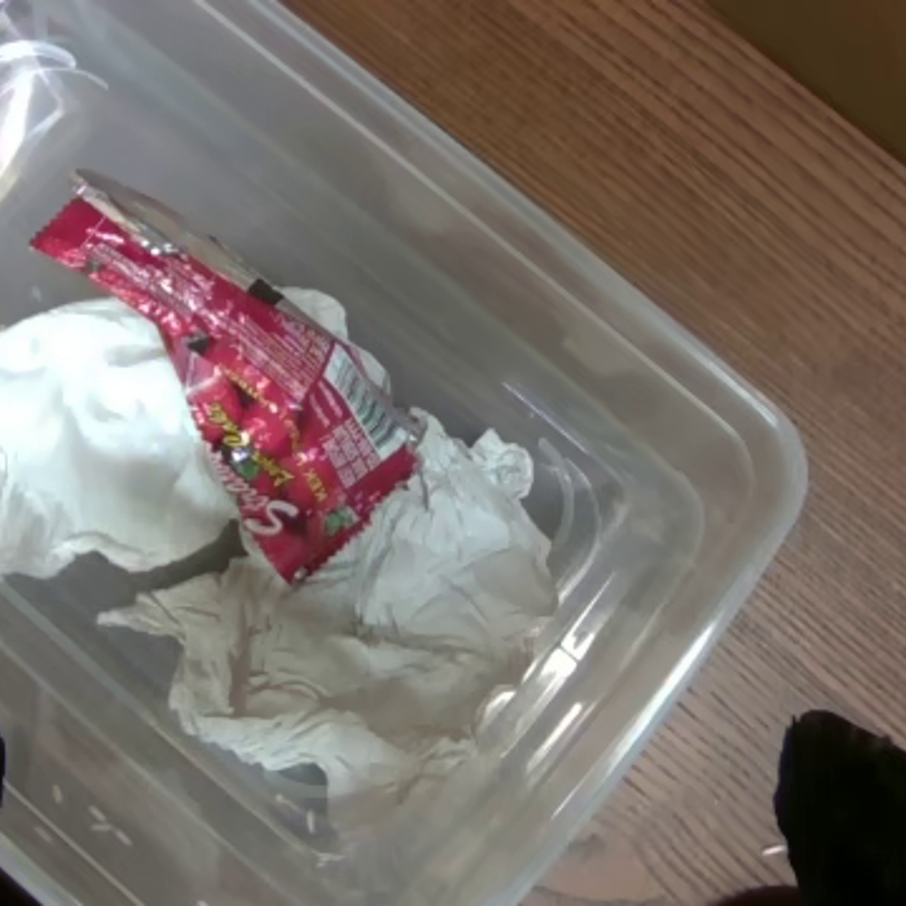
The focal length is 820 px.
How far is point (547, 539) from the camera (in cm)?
26.9
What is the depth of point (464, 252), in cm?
28.6
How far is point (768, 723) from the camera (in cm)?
27.9
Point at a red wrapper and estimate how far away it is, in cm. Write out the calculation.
Pixel: (235, 386)
Edge pixels: (110, 180), (367, 525)
Span in the image = sqrt((367 - 110)^2 + (525 - 180)^2) = 430 px
Actual span: about 12.8 cm
Distance = focal length * actual span / span in the image = 820 * 12.8 / 430 = 24.4 cm
